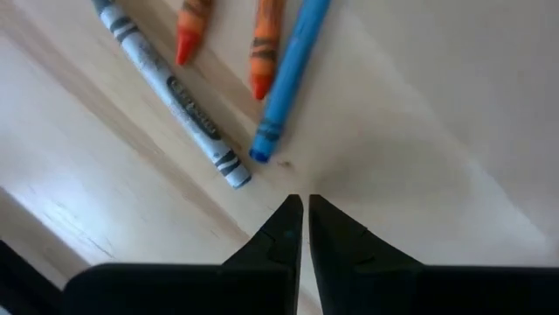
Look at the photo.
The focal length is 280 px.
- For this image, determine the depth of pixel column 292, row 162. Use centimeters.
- About 11.2 centimeters from the camera.
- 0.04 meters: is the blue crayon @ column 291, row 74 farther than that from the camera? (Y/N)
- Y
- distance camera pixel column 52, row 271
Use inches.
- It's 5.5 inches away.
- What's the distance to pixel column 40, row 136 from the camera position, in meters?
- Maybe 0.122 meters.
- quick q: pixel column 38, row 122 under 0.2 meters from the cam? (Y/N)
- Y
